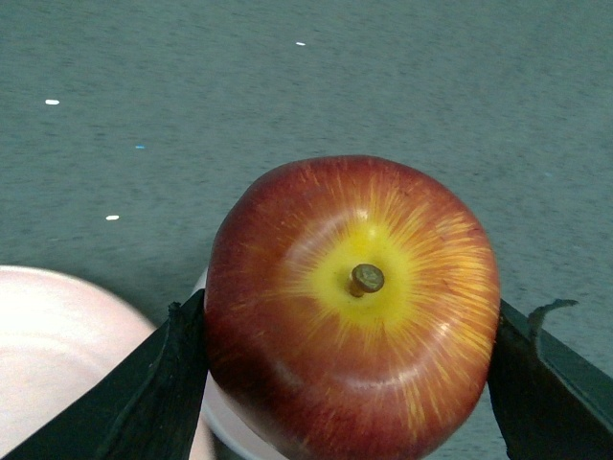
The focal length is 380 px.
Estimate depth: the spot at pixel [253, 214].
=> 8.8 cm
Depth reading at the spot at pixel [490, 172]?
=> 29.2 cm
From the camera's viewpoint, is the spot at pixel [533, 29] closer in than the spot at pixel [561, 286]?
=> No
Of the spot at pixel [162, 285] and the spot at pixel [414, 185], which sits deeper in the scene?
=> The spot at pixel [162, 285]
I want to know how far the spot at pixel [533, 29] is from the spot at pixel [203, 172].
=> 36.1 cm
